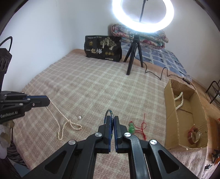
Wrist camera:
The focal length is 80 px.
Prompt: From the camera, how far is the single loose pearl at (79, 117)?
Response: 21.9 cm

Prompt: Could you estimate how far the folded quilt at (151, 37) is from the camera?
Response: 76.2 cm

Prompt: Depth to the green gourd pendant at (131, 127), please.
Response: 20.5 cm

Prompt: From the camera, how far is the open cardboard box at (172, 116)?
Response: 18.4 cm

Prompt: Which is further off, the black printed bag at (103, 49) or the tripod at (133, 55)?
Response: the black printed bag

